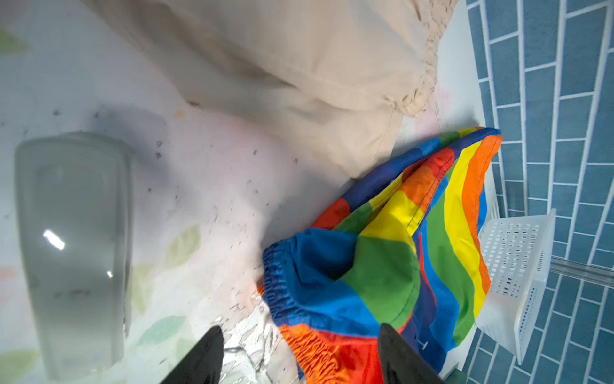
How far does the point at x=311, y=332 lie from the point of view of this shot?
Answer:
156mm.
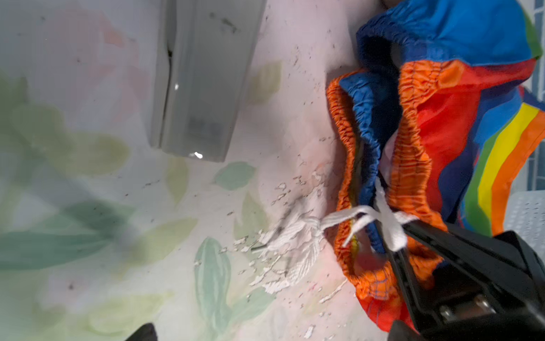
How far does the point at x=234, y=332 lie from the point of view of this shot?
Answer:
158mm.
